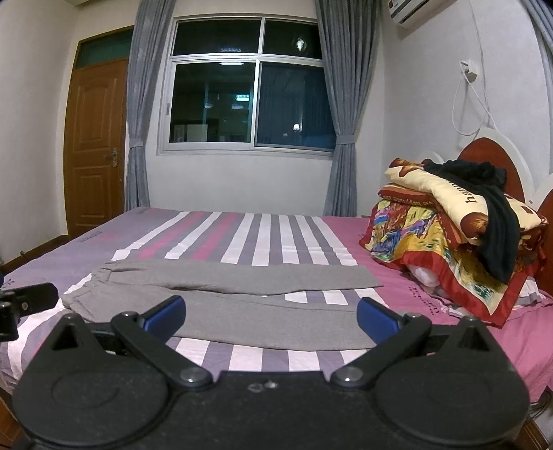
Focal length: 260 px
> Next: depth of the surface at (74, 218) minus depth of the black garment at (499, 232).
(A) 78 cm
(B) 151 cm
B
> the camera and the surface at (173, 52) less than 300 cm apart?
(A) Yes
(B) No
A
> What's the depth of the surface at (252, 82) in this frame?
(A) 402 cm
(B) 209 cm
B
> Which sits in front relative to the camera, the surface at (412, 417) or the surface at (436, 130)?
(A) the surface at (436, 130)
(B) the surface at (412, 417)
B
